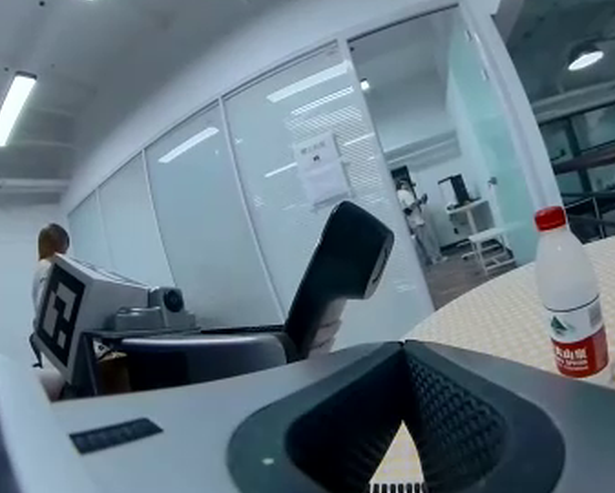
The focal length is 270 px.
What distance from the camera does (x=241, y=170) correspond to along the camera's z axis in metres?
2.179

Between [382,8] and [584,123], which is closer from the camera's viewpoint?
[382,8]

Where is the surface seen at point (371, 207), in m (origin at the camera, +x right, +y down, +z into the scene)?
(0.418, -0.261, 1.796)

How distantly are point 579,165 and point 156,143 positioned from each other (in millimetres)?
3457

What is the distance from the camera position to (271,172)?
2073 millimetres

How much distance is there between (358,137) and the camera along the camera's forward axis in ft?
5.753

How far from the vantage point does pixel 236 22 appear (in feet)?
6.628

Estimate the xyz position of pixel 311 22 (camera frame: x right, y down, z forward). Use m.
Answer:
(-0.090, -1.677, 1.742)

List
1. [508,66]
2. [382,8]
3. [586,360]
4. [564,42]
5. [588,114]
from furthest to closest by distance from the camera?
1. [588,114]
2. [564,42]
3. [382,8]
4. [508,66]
5. [586,360]

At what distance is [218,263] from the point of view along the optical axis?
7.945 ft

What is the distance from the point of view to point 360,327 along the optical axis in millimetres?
1986

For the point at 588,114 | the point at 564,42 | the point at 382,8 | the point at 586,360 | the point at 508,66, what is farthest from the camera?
the point at 588,114

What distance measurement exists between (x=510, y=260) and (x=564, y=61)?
3.259 metres

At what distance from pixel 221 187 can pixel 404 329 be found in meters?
1.785

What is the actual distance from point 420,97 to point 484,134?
3.555 feet

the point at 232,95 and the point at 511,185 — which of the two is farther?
the point at 232,95

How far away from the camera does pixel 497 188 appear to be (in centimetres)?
194.5

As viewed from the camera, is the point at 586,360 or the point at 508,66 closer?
the point at 586,360

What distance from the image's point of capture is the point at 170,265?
2694mm

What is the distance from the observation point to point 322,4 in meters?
1.675

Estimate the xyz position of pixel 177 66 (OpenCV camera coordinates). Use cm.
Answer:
(-135.6, -162.7, 236.9)

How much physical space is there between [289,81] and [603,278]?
218.2cm

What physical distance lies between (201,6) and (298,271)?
2619 mm
